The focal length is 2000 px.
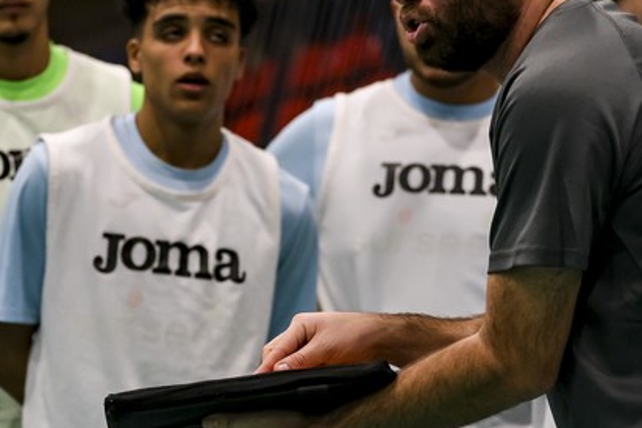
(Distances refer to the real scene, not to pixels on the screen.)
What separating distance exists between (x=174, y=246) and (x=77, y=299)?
0.28 m

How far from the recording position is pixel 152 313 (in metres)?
4.89

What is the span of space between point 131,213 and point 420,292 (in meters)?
0.80

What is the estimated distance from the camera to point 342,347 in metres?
3.50

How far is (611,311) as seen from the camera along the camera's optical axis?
10.6 ft

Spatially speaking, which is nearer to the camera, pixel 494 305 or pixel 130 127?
pixel 494 305

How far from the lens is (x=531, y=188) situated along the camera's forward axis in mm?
3165

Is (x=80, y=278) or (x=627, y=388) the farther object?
(x=80, y=278)

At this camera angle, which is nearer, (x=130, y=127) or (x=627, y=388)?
(x=627, y=388)

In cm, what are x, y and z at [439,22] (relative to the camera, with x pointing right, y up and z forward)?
(21, 33, 347)

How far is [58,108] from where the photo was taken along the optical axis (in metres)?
5.61

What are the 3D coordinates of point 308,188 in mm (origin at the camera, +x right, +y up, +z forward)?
(-33, 68, 5303)

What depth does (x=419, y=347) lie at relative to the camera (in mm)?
3595

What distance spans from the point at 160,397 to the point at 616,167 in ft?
2.66

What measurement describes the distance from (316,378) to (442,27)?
0.69 meters

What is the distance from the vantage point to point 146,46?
5.20 meters

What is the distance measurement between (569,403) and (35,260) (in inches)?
77.2

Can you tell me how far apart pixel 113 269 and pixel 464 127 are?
3.55 ft

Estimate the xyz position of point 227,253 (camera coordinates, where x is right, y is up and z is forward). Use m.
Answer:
(-0.23, -0.10, 4.98)

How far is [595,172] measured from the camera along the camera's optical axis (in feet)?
10.4

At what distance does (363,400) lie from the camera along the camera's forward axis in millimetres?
3278
